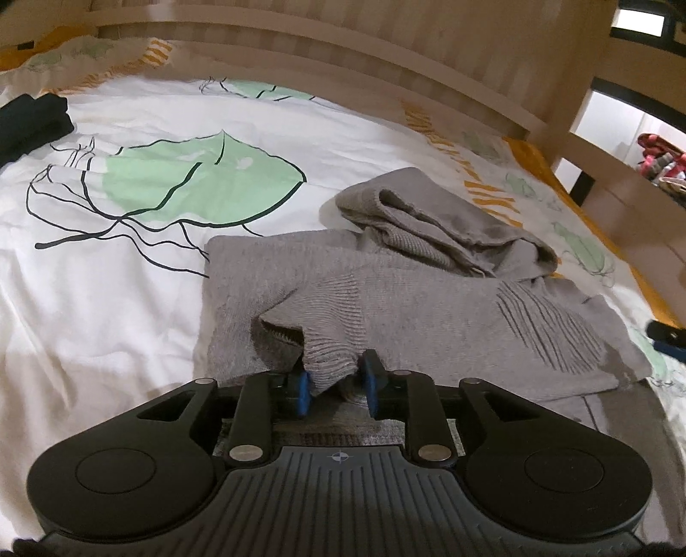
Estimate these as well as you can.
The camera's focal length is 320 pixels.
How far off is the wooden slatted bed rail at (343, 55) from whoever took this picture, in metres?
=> Approx. 0.848 m
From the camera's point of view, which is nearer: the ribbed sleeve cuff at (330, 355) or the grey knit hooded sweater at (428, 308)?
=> The ribbed sleeve cuff
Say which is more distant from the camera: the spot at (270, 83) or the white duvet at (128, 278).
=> The spot at (270, 83)
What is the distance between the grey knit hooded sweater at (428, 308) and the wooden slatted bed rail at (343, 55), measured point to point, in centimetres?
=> Approx. 102.6 cm
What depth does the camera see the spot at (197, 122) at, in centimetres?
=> Approx. 37.4 cm
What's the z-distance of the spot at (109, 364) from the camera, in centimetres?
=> Approx. 11.7 cm
